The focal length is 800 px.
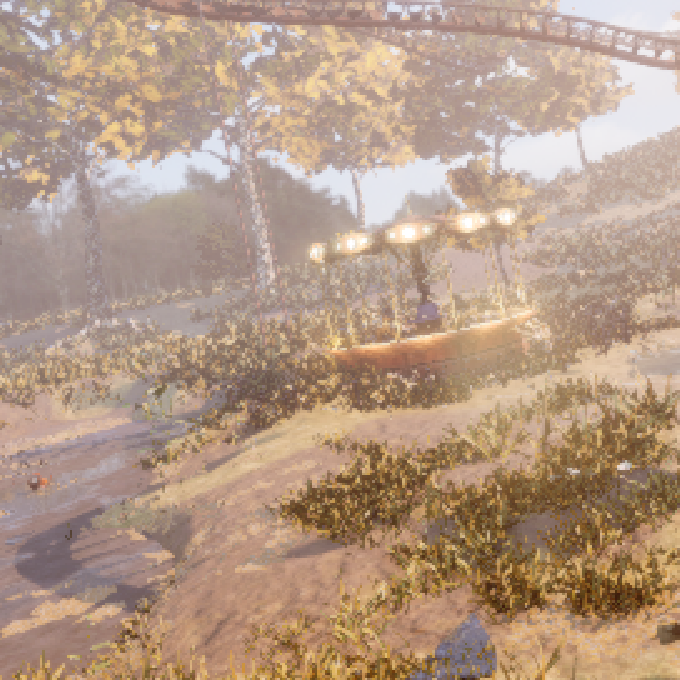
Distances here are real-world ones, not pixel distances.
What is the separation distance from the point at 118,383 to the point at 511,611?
32621 millimetres

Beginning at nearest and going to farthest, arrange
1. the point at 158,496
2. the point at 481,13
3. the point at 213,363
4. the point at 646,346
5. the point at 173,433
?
the point at 158,496, the point at 646,346, the point at 173,433, the point at 213,363, the point at 481,13

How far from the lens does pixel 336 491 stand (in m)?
14.2

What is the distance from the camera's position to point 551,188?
240ft

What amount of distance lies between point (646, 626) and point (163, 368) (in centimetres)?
2993

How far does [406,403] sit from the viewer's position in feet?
69.1

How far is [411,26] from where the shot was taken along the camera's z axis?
3210 cm

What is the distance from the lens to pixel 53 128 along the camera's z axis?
61.5m

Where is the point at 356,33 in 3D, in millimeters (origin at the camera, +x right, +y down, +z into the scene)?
(1474, -23283, 59333)

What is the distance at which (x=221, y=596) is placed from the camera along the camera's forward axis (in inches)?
424

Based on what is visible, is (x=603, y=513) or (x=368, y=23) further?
(x=368, y=23)

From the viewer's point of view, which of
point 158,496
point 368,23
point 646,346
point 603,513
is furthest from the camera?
point 368,23

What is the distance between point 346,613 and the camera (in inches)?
353

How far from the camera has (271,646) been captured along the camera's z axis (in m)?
8.85

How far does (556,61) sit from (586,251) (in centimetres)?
1677

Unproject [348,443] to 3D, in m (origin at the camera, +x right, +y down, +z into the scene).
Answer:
(0.32, 2.28, 18.39)

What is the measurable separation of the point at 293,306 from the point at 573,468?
146 ft

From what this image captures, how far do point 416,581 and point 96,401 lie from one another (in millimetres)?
30320

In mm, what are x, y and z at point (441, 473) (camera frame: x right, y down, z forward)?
(1860, 2306, 14134)

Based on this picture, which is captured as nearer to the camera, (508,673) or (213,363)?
(508,673)

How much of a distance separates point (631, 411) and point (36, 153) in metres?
69.4

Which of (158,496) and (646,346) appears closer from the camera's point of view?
(158,496)

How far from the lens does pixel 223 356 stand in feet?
119
